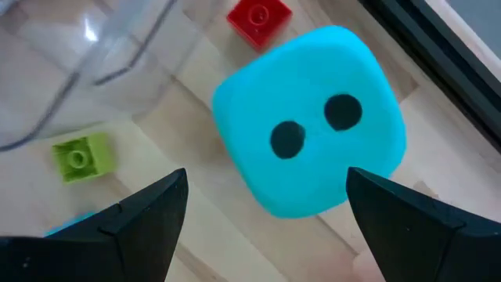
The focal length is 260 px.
- the red block at (259,18) approach depth from the fingertips: 3.6 inches
- left or right from the jaws to the green block at (81,155): left
- the teal die at (313,117) left-right relation to gripper: right
- forward reach from the gripper tips to the green block at (81,155): 3.1 inches
- the teal die at (313,117) forward offset from the gripper tips along the gripper's axis: 0.6 inches
- planar gripper move to the red block at (259,18): left by 0.2 inches and up by 2.8 inches
- Wrist-cam up/down from the tool axis toward the teal die at (313,117): up
